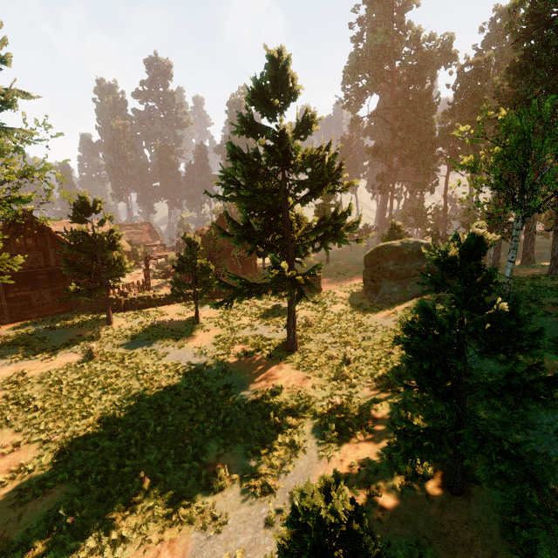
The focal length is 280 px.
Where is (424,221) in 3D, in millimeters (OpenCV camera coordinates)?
(25625, -10081, 49250)

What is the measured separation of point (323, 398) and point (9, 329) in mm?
21584

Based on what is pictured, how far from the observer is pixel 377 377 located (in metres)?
12.1

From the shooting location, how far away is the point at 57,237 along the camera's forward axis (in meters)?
21.5

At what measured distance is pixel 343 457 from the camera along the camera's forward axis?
8.42 m

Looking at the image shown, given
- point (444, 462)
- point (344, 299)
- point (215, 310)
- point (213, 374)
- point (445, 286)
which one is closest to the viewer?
point (445, 286)

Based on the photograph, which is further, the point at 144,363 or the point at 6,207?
the point at 144,363

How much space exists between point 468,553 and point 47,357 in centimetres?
1890

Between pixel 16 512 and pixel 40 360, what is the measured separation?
28.7ft

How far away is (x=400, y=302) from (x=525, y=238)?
22.3 metres

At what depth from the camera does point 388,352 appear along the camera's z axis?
45.6ft

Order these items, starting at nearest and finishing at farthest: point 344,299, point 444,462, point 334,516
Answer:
point 334,516 → point 444,462 → point 344,299

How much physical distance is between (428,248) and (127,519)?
22.3 meters

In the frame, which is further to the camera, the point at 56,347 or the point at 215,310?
the point at 215,310

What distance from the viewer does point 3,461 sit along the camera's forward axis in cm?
962

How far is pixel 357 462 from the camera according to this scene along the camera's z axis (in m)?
8.10

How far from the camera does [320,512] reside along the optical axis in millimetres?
3332

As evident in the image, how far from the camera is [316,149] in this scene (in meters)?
13.1

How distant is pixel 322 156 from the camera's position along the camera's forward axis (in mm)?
12227

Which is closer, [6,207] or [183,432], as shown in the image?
[6,207]

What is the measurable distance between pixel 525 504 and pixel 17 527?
42.4ft

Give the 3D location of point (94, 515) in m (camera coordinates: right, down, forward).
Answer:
(-5.30, 6.81, 8.02)

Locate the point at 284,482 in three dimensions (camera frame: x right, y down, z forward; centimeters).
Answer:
(16, 591, 809)
